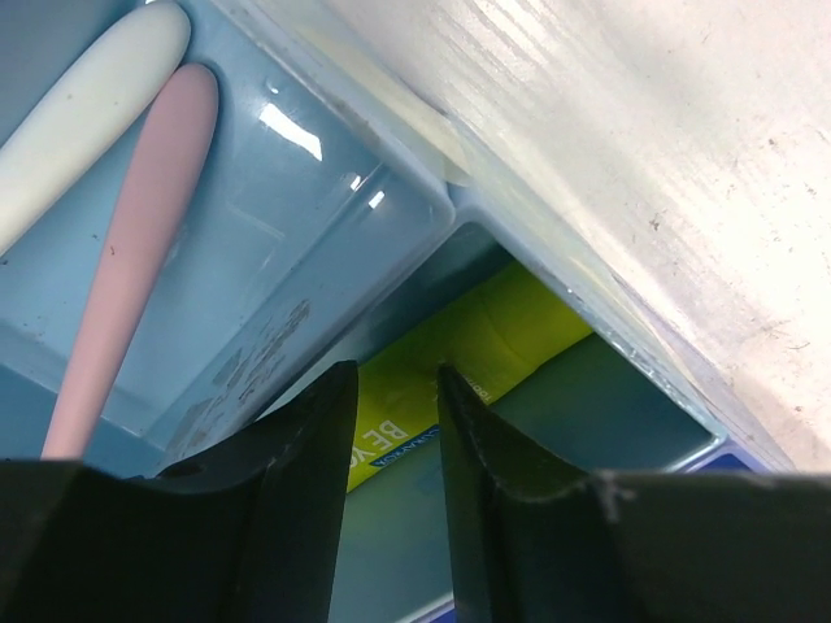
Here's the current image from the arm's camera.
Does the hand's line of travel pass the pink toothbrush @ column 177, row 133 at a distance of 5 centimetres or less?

No

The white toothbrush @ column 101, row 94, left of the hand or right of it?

Left

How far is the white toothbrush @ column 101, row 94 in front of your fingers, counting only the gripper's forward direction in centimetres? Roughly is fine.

3 centimetres

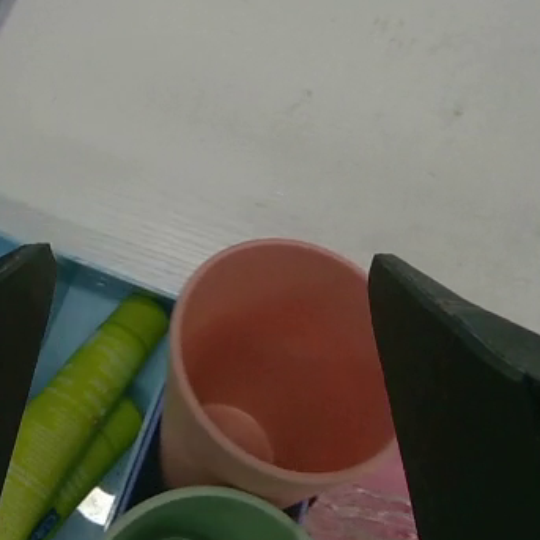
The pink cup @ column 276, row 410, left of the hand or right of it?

Right

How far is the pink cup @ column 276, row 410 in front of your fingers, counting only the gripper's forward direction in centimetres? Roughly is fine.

3 centimetres

